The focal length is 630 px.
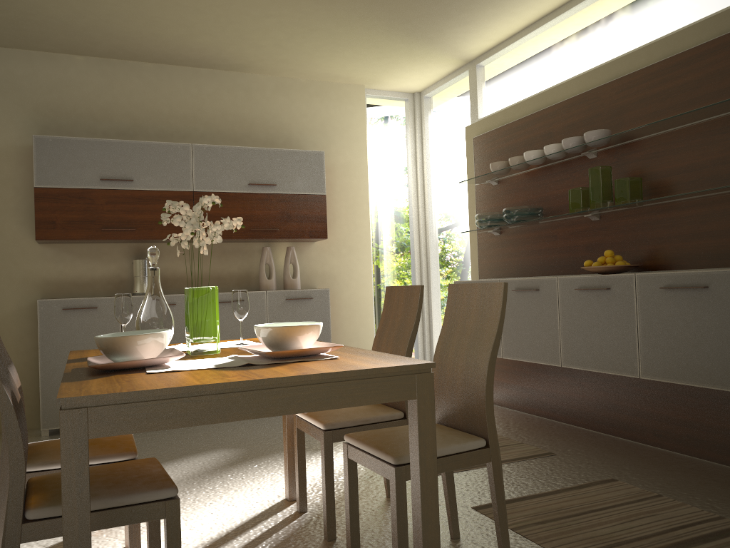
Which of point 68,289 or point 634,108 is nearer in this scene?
point 634,108

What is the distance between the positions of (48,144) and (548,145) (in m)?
3.64

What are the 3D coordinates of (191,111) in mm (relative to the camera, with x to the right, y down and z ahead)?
(-1515, -1416, 5518)

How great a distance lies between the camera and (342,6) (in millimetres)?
4447

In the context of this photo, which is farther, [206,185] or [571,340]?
[206,185]

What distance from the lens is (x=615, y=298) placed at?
3554 millimetres

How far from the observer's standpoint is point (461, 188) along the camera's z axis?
5.88 m

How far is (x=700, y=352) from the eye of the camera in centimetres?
307

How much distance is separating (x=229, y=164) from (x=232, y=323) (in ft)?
4.36

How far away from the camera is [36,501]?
1707 millimetres

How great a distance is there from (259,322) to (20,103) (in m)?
2.56

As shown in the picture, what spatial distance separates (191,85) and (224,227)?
361cm

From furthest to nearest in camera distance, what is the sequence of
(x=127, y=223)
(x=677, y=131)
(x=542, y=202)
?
(x=127, y=223) → (x=542, y=202) → (x=677, y=131)

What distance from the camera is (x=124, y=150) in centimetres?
496

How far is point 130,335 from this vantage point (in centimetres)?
213

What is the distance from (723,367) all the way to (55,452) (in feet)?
9.41

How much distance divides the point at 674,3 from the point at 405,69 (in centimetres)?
255

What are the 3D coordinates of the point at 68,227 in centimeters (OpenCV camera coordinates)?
(-225, -35, 478)

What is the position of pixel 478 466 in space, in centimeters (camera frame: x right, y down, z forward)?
(63, 106, 350)

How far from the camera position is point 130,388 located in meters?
1.56

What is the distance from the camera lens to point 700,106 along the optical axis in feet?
11.2

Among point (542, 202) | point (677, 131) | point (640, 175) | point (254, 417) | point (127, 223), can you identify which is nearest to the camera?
point (254, 417)

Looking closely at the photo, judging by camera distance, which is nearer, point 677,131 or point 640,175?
point 677,131
